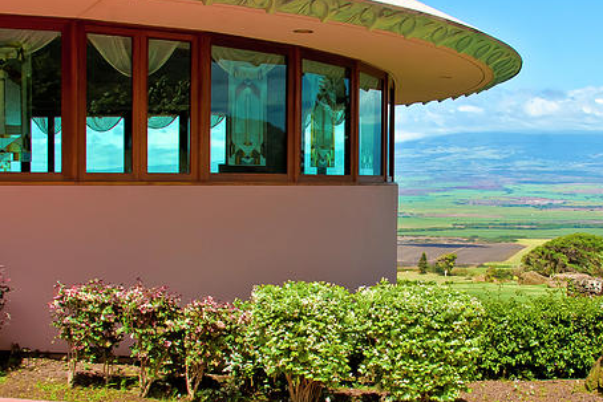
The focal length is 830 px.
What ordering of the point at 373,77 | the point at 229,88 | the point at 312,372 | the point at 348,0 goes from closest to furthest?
the point at 312,372 < the point at 348,0 < the point at 229,88 < the point at 373,77

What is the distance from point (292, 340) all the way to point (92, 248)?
2.88 meters

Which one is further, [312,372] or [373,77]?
[373,77]

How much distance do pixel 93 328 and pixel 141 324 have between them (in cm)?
45

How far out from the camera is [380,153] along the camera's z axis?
11.8m

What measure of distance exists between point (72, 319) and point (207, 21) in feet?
10.5

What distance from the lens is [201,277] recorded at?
8719 millimetres

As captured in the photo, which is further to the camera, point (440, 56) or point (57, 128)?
point (440, 56)

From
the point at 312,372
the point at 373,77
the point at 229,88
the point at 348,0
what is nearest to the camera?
the point at 312,372

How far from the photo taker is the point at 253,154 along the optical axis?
9.26m

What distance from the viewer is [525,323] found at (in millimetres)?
8183

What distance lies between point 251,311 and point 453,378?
167 centimetres

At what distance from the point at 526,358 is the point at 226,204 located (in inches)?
138

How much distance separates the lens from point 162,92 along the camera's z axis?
8.67 m

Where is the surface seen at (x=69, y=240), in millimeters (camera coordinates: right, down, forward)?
(-2214, 391, 8297)

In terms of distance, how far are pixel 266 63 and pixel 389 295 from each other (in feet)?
12.0

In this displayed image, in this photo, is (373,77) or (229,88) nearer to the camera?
(229,88)

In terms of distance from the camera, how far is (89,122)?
845cm

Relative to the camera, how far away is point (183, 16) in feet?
26.8

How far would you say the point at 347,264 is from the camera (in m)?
10.2

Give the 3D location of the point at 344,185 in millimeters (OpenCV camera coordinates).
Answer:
(542, -196, 10302)

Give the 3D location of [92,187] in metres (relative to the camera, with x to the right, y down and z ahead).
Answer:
(-2.00, -0.12, 8.31)

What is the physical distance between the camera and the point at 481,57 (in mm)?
9723
